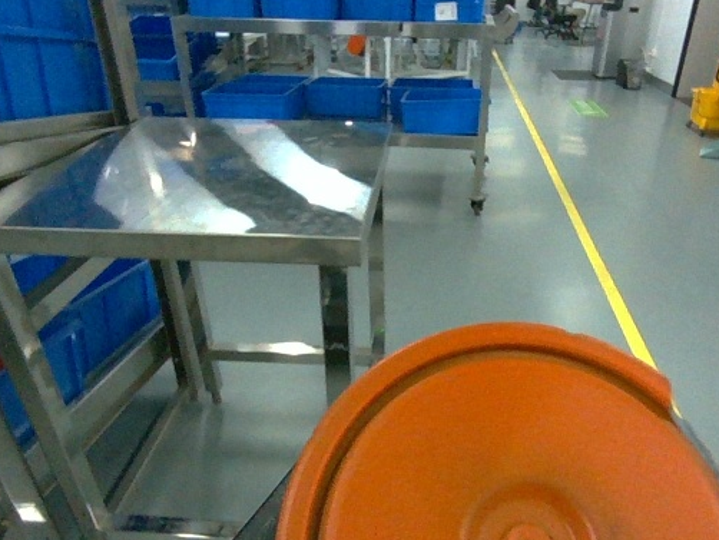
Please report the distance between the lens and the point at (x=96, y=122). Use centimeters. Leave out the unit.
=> 123.1
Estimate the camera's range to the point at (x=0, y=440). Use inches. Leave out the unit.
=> 34.6
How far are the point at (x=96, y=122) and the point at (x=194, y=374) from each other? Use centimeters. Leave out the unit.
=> 69.2
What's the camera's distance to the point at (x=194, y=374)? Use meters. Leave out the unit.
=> 1.593
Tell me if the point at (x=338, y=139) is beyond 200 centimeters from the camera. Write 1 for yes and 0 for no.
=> 0
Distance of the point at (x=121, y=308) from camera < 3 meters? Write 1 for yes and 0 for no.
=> 1
